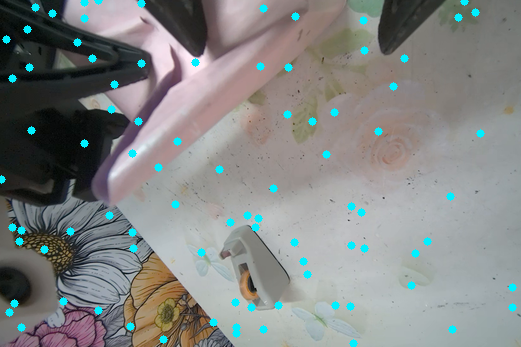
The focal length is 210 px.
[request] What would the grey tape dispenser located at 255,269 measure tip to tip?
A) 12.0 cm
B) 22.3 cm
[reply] A
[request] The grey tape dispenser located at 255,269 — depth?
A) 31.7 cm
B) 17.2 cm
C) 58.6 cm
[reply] A
